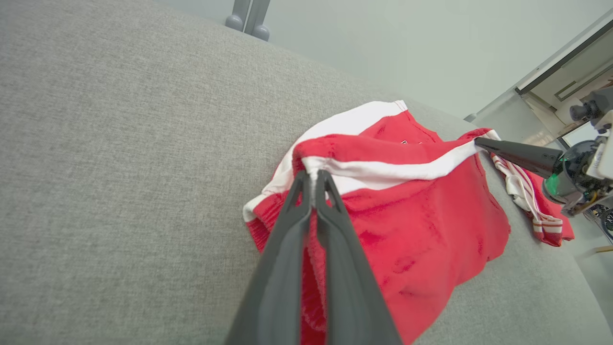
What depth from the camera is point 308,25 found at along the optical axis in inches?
23.28

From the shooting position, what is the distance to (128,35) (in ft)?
0.640

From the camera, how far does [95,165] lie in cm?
13.1

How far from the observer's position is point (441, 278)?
191mm

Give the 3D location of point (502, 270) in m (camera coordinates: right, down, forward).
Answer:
(0.220, 0.119, 0.251)

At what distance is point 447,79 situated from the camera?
2.636 feet

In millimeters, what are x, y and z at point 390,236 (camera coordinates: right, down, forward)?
(69, 60, 192)

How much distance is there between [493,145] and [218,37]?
333 mm

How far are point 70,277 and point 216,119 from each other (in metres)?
0.127

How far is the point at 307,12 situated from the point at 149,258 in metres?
0.619

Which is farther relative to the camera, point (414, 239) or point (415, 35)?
point (415, 35)

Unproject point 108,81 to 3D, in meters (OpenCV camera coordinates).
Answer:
(-0.142, -0.060, 0.163)

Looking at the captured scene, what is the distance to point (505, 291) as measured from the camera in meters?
0.237

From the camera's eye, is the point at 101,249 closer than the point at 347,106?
Yes

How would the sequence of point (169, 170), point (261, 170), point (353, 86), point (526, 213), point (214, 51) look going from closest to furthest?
point (169, 170) → point (261, 170) → point (214, 51) → point (353, 86) → point (526, 213)

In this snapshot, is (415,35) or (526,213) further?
(415,35)

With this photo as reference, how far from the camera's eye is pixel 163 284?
0.118 metres

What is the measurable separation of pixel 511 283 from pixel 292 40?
0.651m

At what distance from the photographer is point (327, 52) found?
660 mm

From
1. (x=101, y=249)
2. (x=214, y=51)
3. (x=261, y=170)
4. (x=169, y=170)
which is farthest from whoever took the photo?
(x=214, y=51)

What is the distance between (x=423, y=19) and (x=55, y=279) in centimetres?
80.2

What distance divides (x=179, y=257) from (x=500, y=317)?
0.290 meters

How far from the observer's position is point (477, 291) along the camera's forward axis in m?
0.216
